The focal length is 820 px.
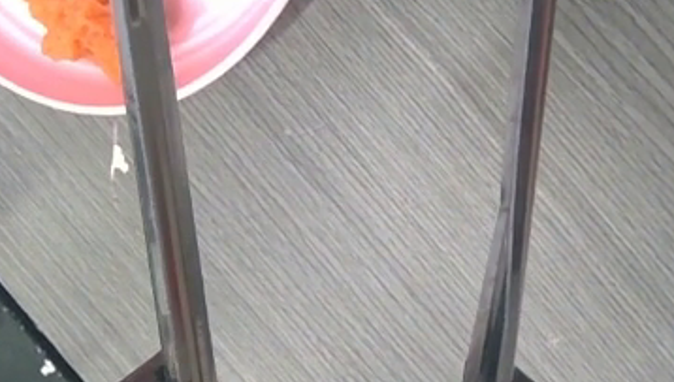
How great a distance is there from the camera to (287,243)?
316mm

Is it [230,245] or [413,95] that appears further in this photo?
[230,245]

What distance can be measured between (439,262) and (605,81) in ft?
0.277

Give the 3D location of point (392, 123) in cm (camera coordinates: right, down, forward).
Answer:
(2.0, -2.3, 28.7)

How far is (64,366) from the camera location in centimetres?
38.3

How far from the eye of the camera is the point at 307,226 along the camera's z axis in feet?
1.018

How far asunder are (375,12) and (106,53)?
9.2 centimetres

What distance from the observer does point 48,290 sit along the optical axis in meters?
0.371

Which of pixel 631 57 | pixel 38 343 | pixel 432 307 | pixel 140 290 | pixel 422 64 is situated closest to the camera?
pixel 631 57

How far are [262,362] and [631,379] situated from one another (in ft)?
0.478

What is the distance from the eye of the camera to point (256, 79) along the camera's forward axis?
30.3cm

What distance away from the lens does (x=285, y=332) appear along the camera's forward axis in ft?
1.074

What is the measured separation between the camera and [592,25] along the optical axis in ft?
0.833

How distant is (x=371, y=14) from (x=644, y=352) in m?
0.148

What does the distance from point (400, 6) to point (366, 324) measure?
118mm

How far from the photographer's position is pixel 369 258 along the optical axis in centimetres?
30.4

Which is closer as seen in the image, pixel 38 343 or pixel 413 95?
pixel 413 95

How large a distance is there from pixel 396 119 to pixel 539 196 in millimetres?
56

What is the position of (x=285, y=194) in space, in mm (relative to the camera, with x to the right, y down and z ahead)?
(-19, 2, 311)

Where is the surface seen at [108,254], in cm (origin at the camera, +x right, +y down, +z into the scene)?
(-9.8, 2.8, 35.2)

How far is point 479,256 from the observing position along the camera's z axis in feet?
0.941

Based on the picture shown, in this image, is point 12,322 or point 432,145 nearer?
point 432,145

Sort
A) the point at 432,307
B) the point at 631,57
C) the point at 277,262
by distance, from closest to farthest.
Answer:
the point at 631,57, the point at 432,307, the point at 277,262
